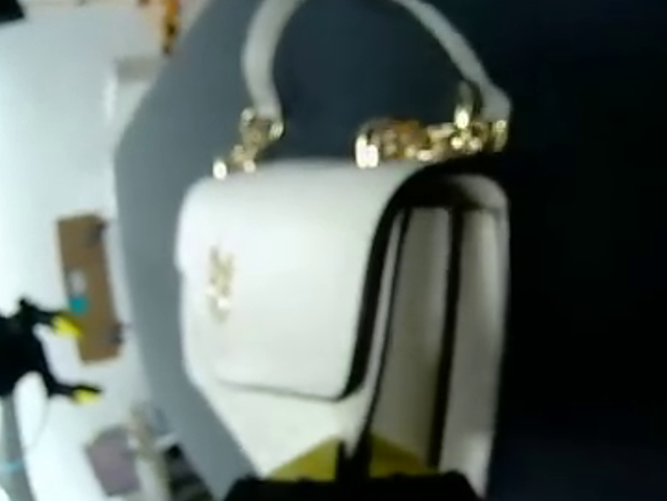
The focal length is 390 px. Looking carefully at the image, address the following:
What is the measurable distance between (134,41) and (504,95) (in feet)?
10.554

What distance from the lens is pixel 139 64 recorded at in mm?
2305

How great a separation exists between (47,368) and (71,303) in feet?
6.112

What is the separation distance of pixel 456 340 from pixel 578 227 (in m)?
0.054

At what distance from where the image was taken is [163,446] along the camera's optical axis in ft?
8.485

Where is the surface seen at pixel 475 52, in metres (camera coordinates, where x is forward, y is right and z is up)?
(0.123, 0.049, 0.072)

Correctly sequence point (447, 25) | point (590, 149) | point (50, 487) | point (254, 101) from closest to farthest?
1. point (590, 149)
2. point (447, 25)
3. point (254, 101)
4. point (50, 487)

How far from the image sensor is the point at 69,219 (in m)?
1.865

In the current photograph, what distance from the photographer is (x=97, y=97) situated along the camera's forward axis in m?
2.316

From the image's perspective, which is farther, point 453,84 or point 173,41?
point 173,41

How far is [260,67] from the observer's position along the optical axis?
23.7 centimetres

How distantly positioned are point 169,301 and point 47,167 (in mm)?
2449

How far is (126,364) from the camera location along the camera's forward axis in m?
2.638

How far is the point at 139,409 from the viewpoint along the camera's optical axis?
8.836 ft

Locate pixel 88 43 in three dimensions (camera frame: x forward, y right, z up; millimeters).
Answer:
(2186, -1787, 1549)

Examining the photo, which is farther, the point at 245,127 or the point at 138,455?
the point at 138,455

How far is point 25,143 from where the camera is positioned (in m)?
2.017
